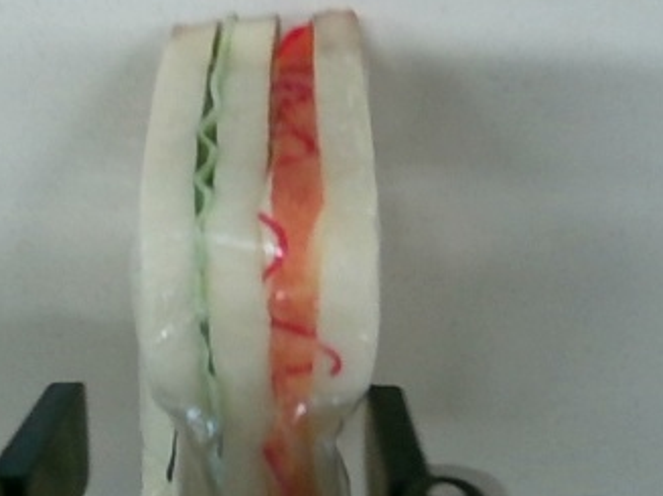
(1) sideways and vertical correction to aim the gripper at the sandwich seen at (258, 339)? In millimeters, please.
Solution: 7mm right, then 26mm up.
